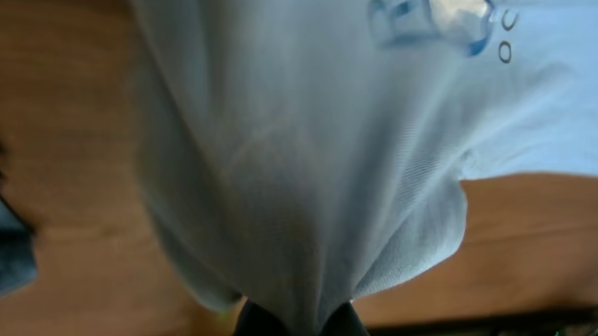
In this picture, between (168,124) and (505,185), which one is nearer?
(168,124)

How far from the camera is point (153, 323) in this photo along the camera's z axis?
343mm

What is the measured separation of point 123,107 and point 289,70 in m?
0.104

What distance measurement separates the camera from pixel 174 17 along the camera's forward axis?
168mm

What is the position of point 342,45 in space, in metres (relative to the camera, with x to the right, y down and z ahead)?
(0.026, -0.073, 0.188)

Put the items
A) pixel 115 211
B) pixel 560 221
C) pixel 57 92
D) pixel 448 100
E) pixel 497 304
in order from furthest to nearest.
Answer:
pixel 497 304 > pixel 560 221 > pixel 115 211 > pixel 448 100 > pixel 57 92

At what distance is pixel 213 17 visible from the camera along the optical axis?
0.554 ft

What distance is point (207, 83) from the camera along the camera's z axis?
186 mm

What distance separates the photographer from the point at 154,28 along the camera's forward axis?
17.0cm

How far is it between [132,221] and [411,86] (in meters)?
0.232

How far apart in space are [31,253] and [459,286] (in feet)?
1.481

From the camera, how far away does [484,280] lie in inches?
16.09

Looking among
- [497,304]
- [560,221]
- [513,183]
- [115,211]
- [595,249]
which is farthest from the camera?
[497,304]

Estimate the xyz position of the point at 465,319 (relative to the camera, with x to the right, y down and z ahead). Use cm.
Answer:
(25.5, 23.1, 47.3)

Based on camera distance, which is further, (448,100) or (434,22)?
(448,100)

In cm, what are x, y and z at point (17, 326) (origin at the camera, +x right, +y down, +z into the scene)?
(-27.2, 15.4, 30.8)

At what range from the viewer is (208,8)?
16.6 cm

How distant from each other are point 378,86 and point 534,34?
11.2 centimetres

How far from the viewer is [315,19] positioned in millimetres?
177

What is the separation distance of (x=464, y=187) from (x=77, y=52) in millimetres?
308

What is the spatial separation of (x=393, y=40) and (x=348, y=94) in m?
0.042

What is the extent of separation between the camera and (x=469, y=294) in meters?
0.427

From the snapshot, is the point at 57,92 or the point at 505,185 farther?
the point at 505,185
